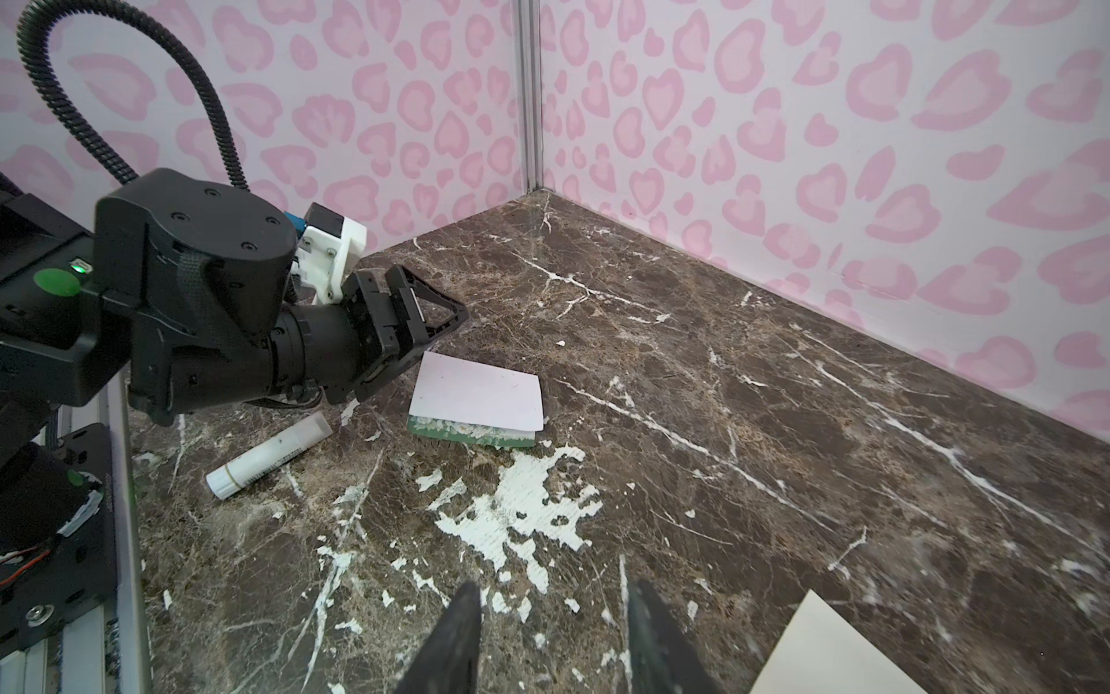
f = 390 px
Question: If the photo were rotated 180 degrees, would the cream envelope be to the left or right of the letter?
Options: right | left
Answer: left

Question: To give the cream envelope more sideways clearance from the letter, which way should the cream envelope be slid in the image, left or right?
Options: right | left
Answer: right

Question: Trimming the image upward from its lower edge, which of the cream envelope or the letter is the first to be trimmed off?
Options: the cream envelope | the letter
Answer: the cream envelope

